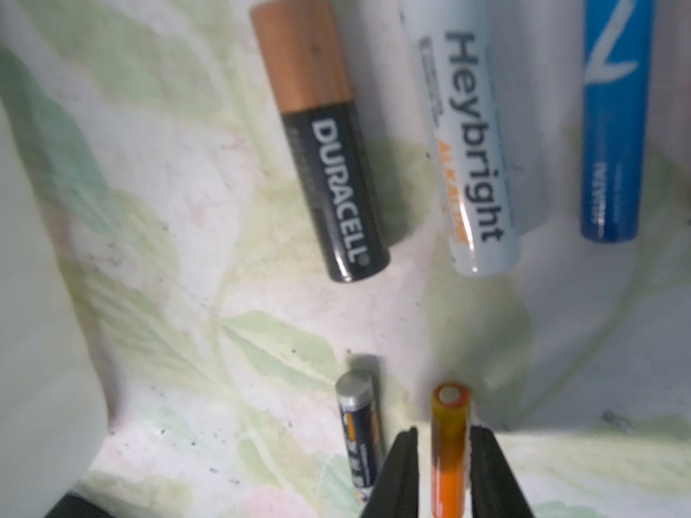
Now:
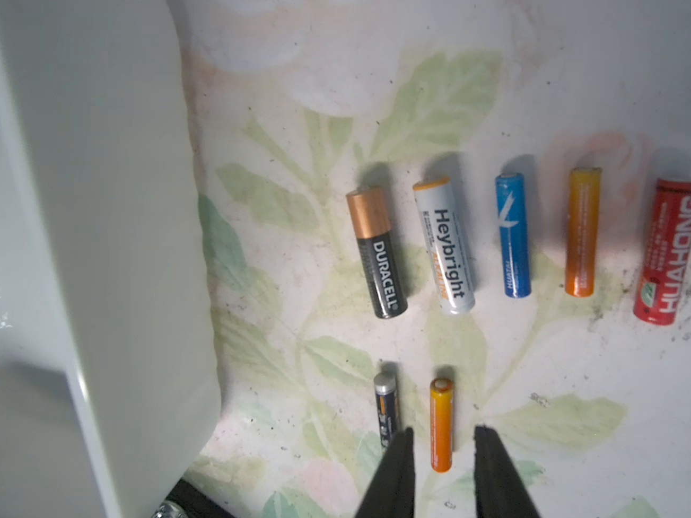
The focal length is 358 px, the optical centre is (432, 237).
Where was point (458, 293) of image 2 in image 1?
[491, 232]
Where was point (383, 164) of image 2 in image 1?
out of view
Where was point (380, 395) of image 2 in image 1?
[346, 411]
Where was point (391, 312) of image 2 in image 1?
[357, 270]
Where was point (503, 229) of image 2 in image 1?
[594, 91]
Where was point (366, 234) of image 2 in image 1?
[296, 103]
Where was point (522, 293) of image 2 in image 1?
[618, 233]
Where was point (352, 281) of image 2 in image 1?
[291, 215]
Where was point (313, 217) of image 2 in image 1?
[207, 87]
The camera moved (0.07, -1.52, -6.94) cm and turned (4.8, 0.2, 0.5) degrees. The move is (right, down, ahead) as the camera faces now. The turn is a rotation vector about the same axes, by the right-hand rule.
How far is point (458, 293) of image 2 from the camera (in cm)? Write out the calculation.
Same point in image 1: (491, 232)
Lens distortion: small
Without the rotation = (491, 232) rotated by (-4.8, -0.2, -0.5) degrees = (490, 262)
Parallax in x = 490 - 458 = 32 px
Pixels from centre = 490 - 432 = 58 px
Depth = (focal length * move right - pixels from centre * move ahead) / parallax = (358 * 0.07 - 58 * (-6.94)) / 32 = (25.06 - (-402.52)) / 32 = 427.58 / 32 = 13.4 cm
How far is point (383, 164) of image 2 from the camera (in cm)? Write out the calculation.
Same point in image 1: out of view, so can't triangulate
Estimated depth ~ 13.7 cm
